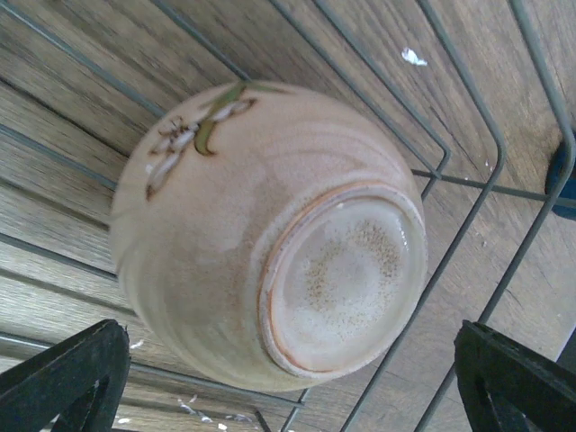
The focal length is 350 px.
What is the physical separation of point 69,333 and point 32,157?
0.241 feet

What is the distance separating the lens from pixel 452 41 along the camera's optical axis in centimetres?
21.4

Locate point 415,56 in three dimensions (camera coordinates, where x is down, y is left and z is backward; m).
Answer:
(-0.092, -0.075, -0.201)

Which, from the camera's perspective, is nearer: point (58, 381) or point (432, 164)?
point (58, 381)

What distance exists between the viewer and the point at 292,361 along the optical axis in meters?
0.092

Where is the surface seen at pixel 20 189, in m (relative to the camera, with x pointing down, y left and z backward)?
(-0.010, 0.095, -0.125)

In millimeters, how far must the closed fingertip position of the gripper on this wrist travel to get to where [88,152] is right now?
103

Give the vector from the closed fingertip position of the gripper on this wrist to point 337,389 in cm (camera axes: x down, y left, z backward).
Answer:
(8.6, -3.4, -14.8)

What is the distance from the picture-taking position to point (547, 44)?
0.866 feet

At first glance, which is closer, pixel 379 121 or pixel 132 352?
pixel 132 352

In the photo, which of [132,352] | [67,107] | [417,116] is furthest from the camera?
[417,116]

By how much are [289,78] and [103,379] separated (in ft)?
0.461

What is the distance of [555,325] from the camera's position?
41.8cm

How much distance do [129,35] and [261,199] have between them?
0.304 ft

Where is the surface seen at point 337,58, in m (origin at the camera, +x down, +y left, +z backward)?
(-0.080, -0.026, -0.176)

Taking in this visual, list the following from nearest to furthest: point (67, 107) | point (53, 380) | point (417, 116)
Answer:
point (53, 380)
point (67, 107)
point (417, 116)

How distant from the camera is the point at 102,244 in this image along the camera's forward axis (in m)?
0.143

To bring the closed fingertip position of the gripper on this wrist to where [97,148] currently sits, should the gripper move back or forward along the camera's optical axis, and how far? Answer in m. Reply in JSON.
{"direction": "forward", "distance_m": 0.039}

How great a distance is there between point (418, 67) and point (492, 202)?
0.463 feet

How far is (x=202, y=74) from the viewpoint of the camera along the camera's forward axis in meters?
0.146

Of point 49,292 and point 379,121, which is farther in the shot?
point 379,121

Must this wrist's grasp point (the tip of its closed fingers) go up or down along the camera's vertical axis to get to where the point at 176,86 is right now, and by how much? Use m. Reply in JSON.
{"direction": "up", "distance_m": 0.087}

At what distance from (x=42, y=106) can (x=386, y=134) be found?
0.168m

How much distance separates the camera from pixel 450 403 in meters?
0.336

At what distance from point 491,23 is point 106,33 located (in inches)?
9.11

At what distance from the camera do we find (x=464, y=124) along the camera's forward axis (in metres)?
0.239

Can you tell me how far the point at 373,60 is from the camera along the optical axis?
0.615 feet
